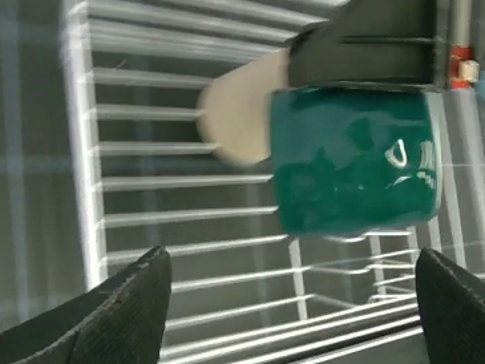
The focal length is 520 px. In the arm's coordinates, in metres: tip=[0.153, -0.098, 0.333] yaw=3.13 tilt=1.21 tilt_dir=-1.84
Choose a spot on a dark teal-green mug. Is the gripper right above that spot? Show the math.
Dark teal-green mug: at (354, 153)
Where the gripper would land: (60, 304)
Gap right in the image ≈ 0.072 m
Gap up in the image ≈ 0.062 m
Image right, in the arm's axes = (cos(yaw), sin(yaw)) = (cos(3.13), sin(3.13)) = (-1.000, 0.012)
Image up, in the arm's axes = (-sin(yaw), cos(yaw)) = (-0.012, -1.000)
Move = gap right × image right + gap up × image up = 0.072 × (-1.000, 0.012) + 0.062 × (-0.012, -1.000) = (-0.073, -0.061) m
New position = tip + move = (0.153, -0.098) + (-0.073, -0.061) = (0.080, -0.159) m
Distance to move = √((-0.073)² + (-0.061)²) = 0.095 m
Lined up (within 0.02 m)? 0.095 ≥ 0.02, so no
